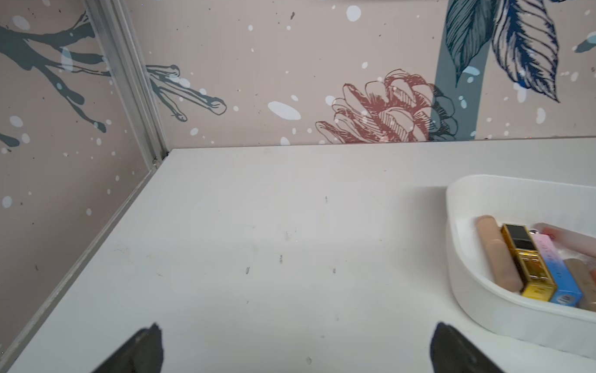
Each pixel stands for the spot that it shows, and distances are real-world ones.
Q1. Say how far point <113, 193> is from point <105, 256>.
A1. 16.0cm

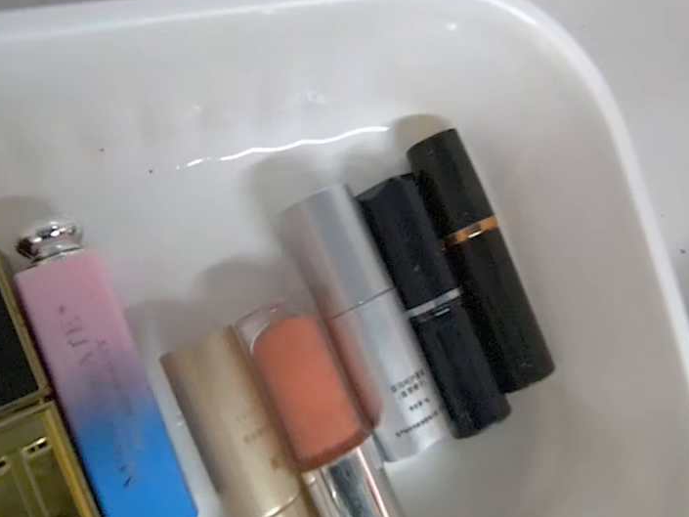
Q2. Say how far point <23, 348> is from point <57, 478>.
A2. 3.0cm

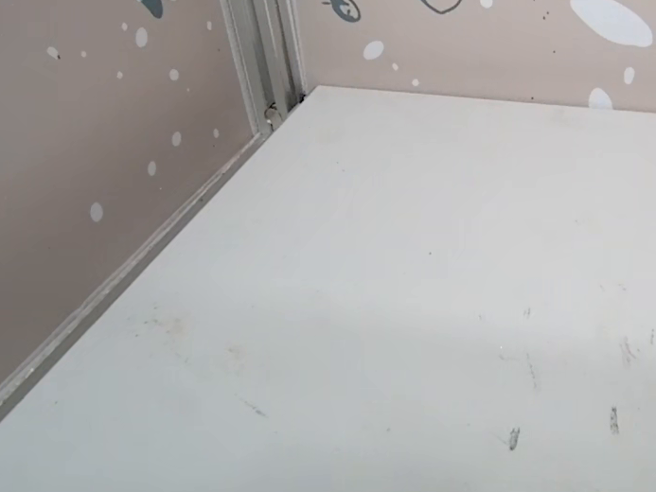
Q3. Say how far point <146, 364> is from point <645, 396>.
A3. 21.1cm

